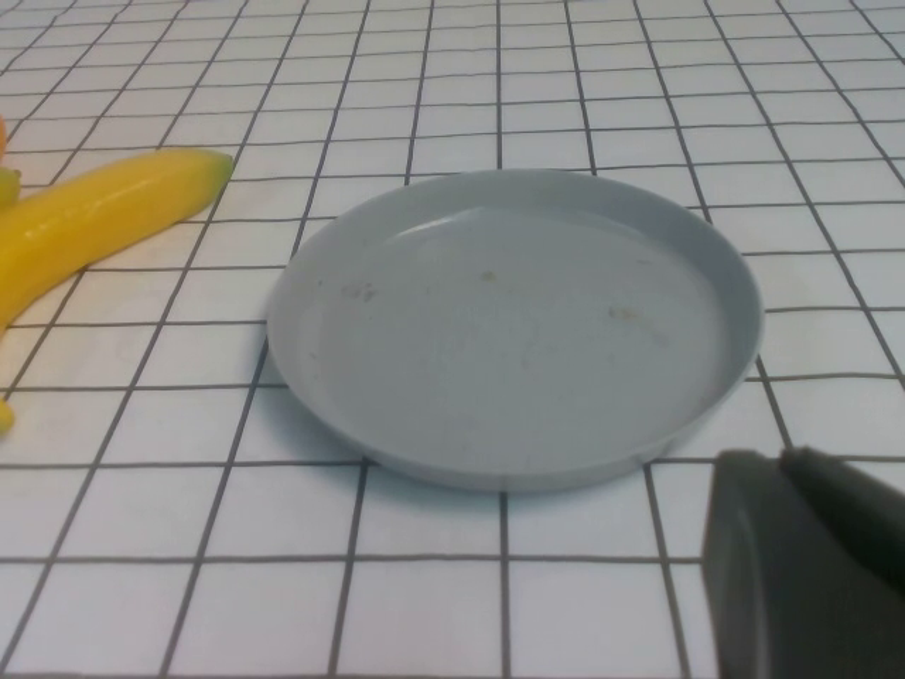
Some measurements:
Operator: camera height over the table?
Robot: ~22.3 cm.
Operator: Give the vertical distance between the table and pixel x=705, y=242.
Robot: ~1.6 cm.
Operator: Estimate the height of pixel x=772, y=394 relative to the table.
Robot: ~0.0 cm.
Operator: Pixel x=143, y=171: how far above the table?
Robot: ~3.0 cm.
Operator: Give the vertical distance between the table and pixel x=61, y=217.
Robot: ~3.0 cm.
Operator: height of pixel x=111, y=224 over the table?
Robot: ~1.9 cm.
